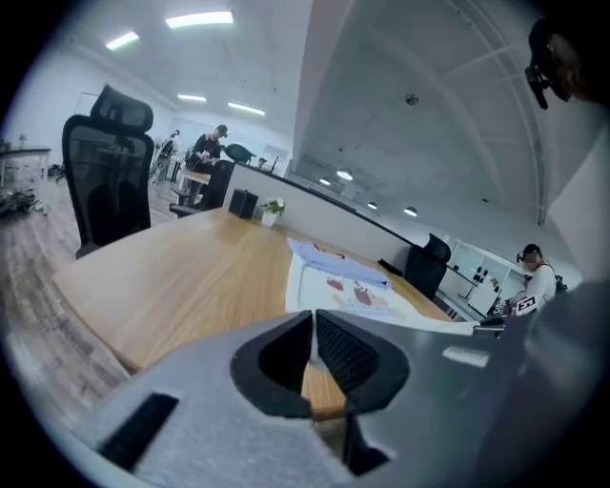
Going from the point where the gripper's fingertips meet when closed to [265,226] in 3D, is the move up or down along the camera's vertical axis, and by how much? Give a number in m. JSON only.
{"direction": "up", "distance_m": 0.124}

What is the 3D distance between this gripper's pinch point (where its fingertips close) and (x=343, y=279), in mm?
378

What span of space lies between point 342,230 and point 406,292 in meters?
0.514

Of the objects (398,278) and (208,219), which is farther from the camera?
(398,278)

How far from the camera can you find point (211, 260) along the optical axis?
0.877 ft

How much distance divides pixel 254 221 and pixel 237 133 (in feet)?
17.375

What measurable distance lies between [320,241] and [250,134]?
17.165 feet

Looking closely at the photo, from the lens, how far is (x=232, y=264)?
29.2 centimetres

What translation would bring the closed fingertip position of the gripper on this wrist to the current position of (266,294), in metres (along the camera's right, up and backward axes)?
(-0.091, -0.048, -0.147)

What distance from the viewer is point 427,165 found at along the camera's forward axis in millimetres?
3182

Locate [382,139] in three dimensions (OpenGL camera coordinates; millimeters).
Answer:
(1981, 2777, -3219)

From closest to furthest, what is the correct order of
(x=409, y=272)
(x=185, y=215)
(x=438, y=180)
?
(x=185, y=215) < (x=409, y=272) < (x=438, y=180)

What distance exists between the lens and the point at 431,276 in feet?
3.220

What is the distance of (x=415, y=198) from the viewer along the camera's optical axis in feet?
17.167

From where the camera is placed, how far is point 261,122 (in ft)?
12.748

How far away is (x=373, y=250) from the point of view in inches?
39.09

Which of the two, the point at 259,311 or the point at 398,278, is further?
the point at 398,278

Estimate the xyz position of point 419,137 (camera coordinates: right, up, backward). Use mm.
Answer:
(2564, 2419, -2440)

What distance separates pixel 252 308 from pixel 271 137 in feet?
18.195

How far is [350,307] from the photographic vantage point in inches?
12.77

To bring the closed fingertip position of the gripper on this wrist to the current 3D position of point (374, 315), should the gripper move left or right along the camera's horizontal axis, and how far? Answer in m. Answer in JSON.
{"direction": "right", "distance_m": 0.151}

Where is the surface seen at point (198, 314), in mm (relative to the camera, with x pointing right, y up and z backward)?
(-151, -100, -153)

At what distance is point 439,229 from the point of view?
4.604 m

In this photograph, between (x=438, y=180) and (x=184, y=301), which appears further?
(x=438, y=180)

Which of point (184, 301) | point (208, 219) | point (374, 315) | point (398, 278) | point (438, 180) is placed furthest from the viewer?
point (438, 180)

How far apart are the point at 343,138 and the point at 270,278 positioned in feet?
16.506

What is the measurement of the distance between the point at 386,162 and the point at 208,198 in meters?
5.205
